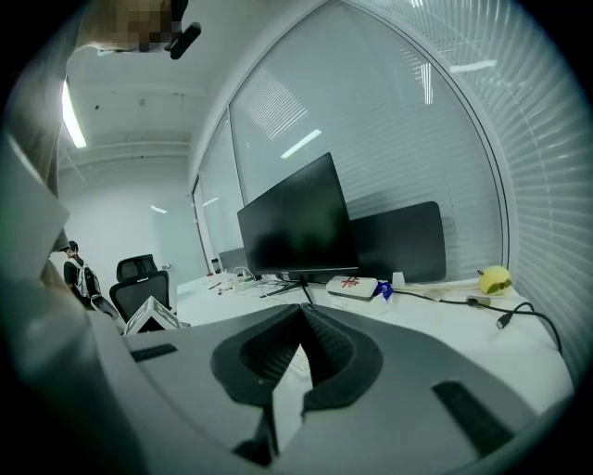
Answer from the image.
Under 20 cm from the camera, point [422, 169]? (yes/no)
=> no
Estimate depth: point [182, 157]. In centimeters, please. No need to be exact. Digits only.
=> 239
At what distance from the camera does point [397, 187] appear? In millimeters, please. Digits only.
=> 387
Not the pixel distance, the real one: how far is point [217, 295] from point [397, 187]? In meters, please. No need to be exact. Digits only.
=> 1.09
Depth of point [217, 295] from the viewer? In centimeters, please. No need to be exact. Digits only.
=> 80
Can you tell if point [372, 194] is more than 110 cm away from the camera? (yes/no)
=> no
